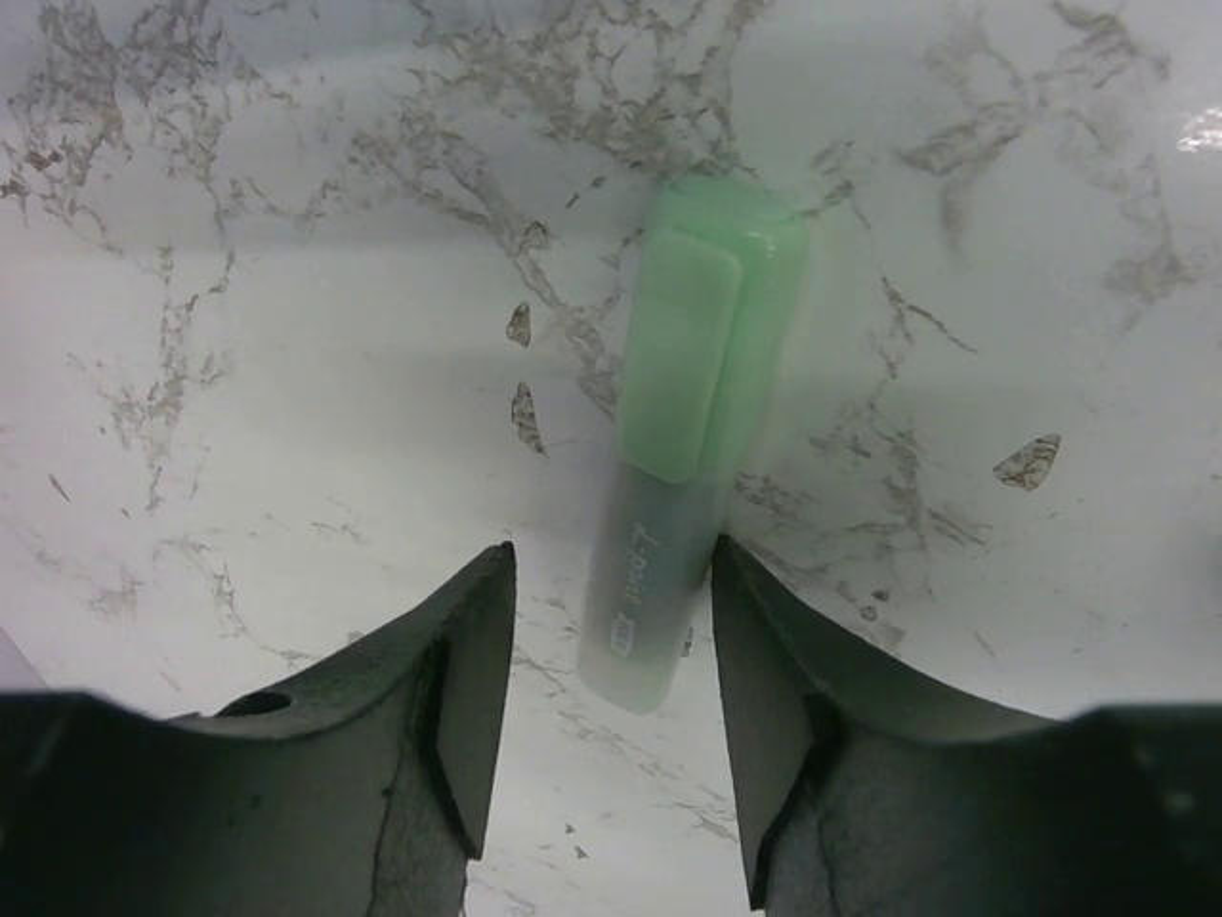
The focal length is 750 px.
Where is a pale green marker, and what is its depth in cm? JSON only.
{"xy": [722, 253], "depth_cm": 10.6}
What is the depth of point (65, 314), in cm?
21.1
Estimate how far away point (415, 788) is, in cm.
7.7
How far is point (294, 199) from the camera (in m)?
0.150
